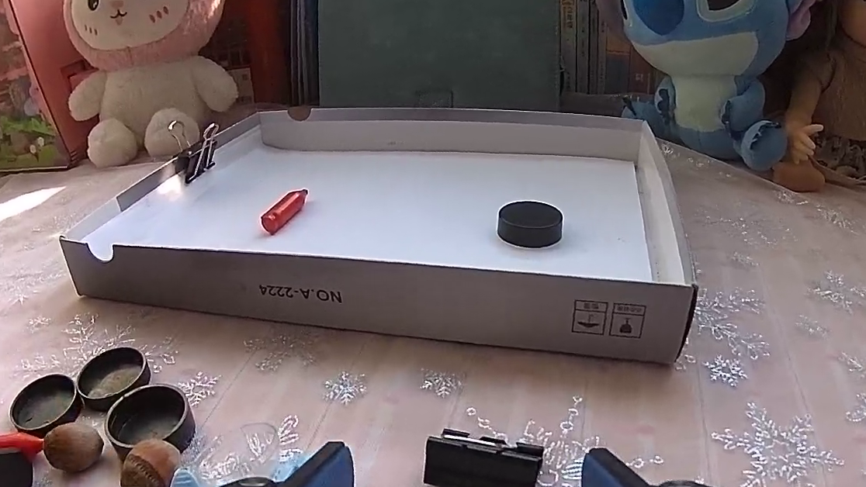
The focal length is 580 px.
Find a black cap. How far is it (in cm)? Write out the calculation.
Pixel: (529, 223)
Opposite edges: (497, 224), (562, 224)
Size in pixels = 562 - 497 = 65 px
Physical size ≈ 3.3 cm
Depth = focal length × physical size / size in pixels = 580 × 3.3 / 65 = 29.4 cm
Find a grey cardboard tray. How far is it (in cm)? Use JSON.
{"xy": [388, 306], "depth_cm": 22.2}
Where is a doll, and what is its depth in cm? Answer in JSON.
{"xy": [861, 70], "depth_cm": 36.0}
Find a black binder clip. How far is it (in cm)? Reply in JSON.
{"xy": [483, 460], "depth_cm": 16.0}
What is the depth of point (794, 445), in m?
0.179
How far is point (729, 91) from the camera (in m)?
0.384
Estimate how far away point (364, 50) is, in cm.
46.8
